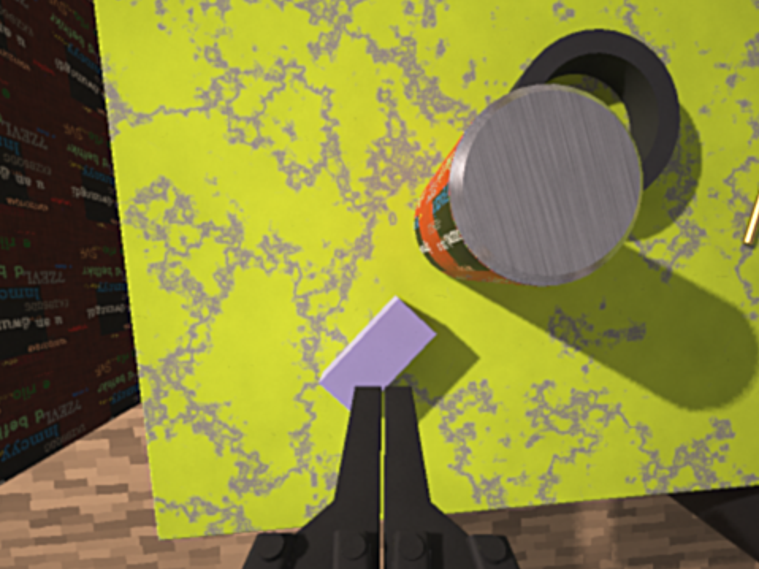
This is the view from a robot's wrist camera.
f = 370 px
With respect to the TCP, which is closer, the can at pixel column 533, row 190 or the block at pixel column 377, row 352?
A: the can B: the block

A: the can

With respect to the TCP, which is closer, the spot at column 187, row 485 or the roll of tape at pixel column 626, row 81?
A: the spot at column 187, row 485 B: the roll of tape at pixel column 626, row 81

A: the spot at column 187, row 485

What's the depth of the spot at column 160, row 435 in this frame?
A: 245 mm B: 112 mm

A: 245 mm

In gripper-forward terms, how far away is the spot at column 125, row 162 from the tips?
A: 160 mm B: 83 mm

A: 160 mm

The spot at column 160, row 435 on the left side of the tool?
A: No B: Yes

B: Yes

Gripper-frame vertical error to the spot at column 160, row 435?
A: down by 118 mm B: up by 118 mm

A: down by 118 mm

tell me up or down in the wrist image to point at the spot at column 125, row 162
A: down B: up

B: up

